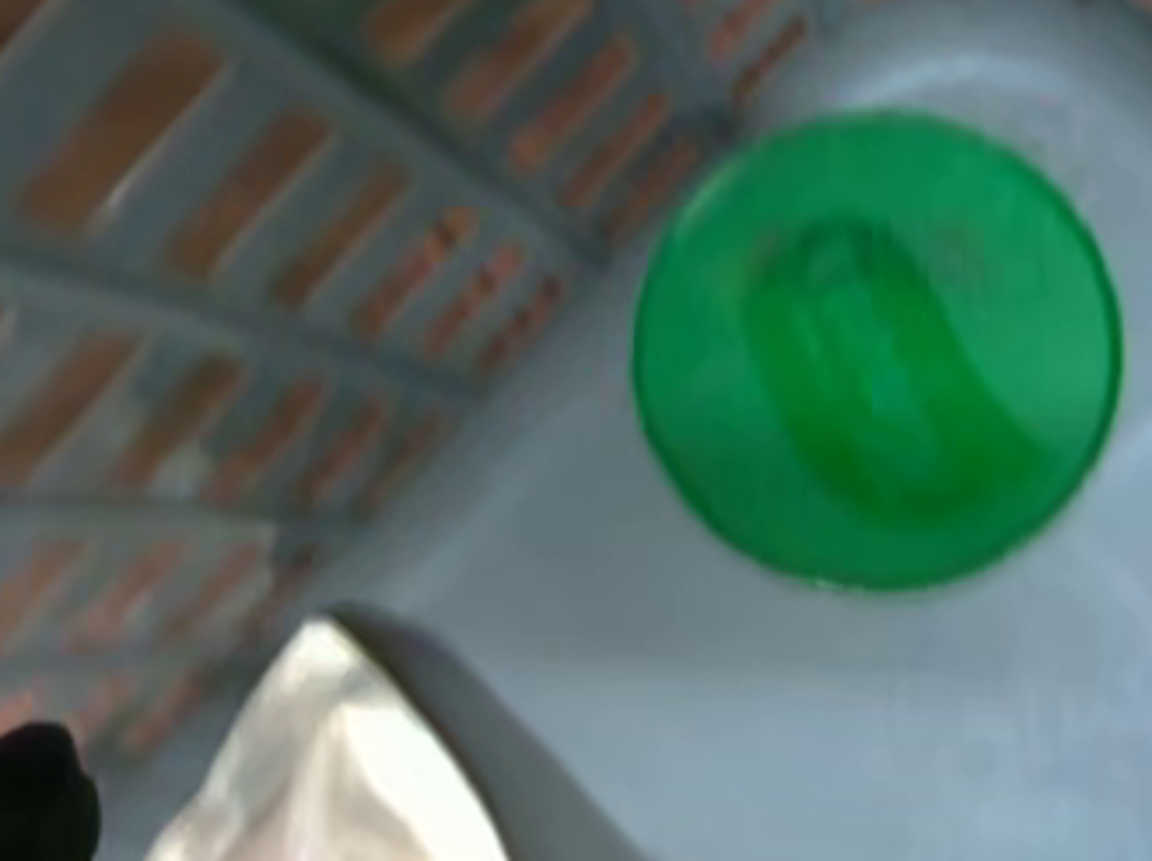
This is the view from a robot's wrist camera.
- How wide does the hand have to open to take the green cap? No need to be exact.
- 6 cm, roughly.
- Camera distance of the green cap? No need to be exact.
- Around 15 cm.
